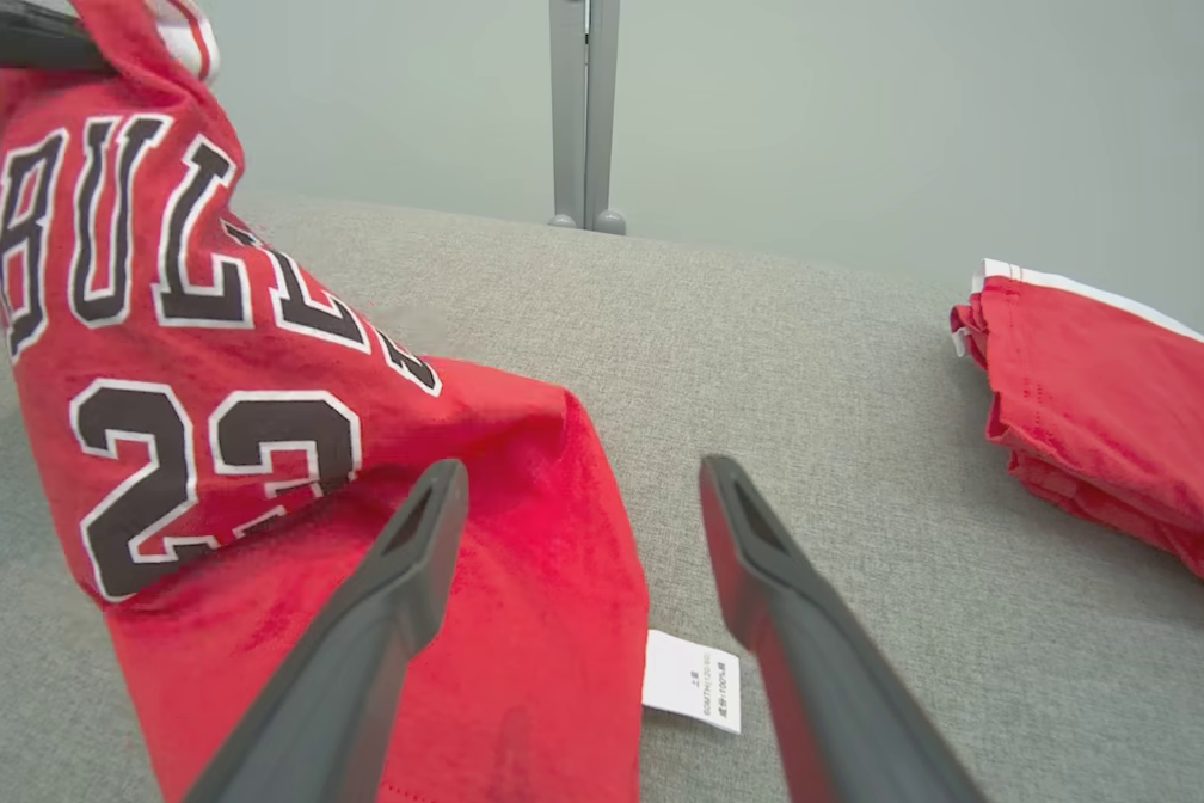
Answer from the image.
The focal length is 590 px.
Vertical direction of the white label seen at (690, 688) from the red garment seen at (1159, 437) in the frame: down
In this photo, the way the white label seen at (690, 688) must go, left or right, to reach the red garment seen at (1159, 437) is right.
